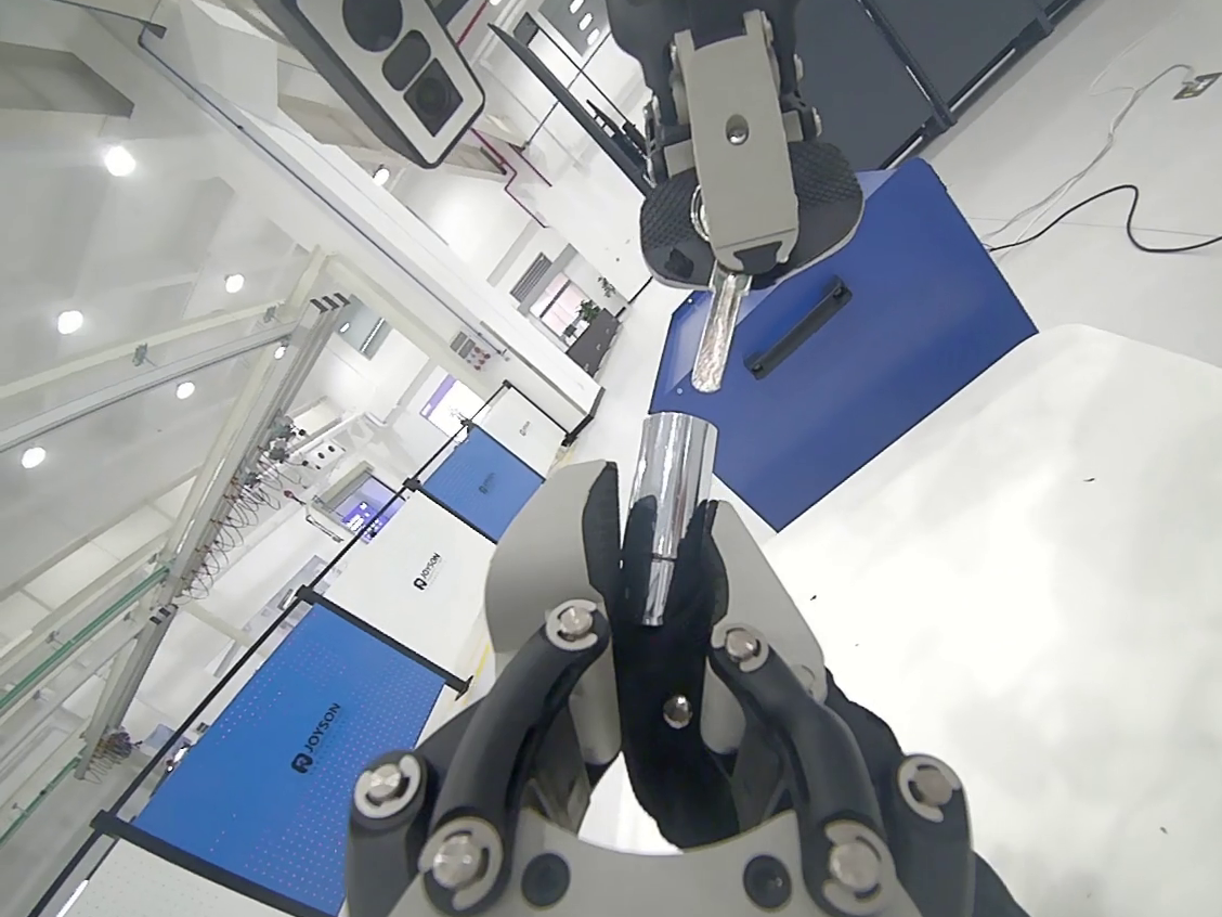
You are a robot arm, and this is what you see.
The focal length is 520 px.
Along its longest axis, the silver cylinder at [676, 444] measures 51 millimetres.
In reality, the silver cylinder at [676, 444] is 14 millimetres wide.
